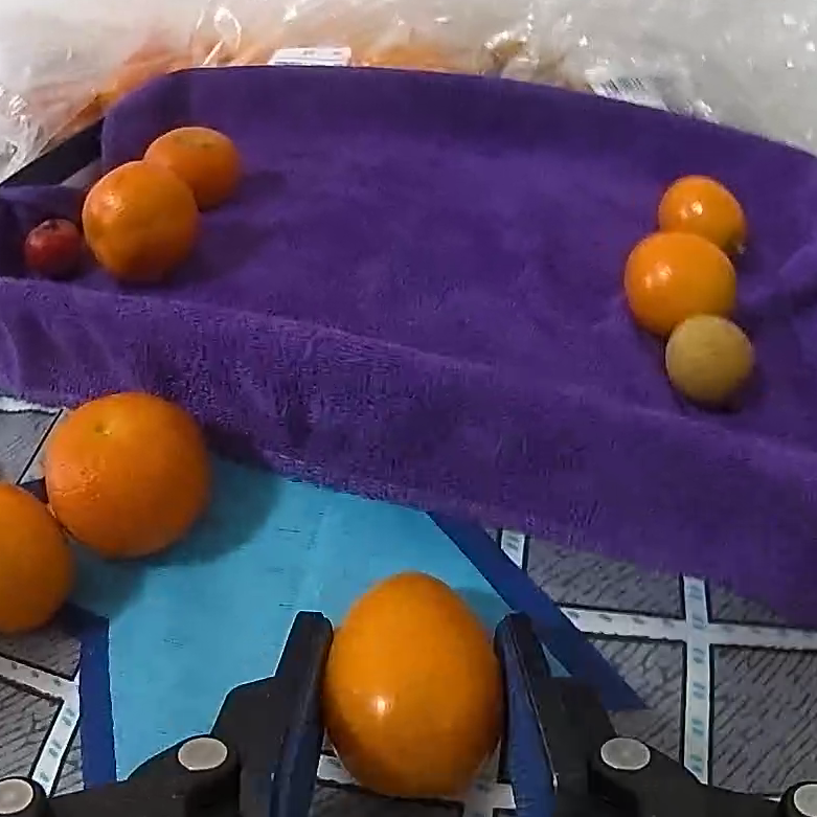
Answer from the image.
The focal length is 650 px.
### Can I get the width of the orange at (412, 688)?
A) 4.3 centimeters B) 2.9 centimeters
B) 2.9 centimeters

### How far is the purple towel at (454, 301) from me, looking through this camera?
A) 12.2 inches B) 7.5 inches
B) 7.5 inches

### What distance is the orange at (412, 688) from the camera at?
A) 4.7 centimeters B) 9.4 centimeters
B) 9.4 centimeters

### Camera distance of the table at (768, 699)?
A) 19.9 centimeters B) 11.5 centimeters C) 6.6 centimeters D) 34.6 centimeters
B) 11.5 centimeters

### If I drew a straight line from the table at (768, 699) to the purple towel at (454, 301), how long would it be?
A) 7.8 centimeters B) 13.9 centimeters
B) 13.9 centimeters

